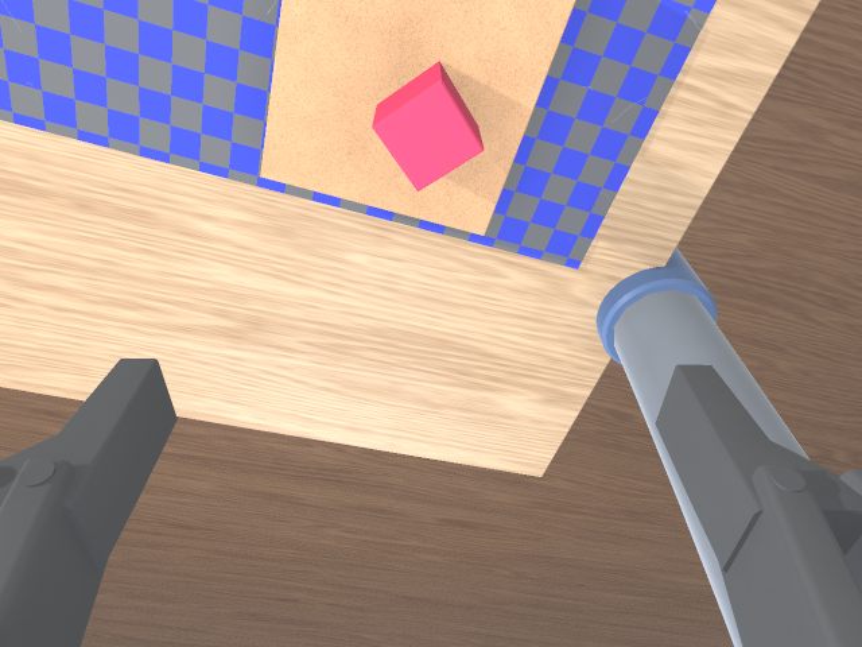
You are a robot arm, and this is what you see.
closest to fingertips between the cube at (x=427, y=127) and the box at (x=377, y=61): the cube
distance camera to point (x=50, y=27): 0.338 m
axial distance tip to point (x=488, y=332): 0.297 m
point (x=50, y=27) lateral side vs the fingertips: left
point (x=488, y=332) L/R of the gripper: right
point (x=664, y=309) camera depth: 0.413 m
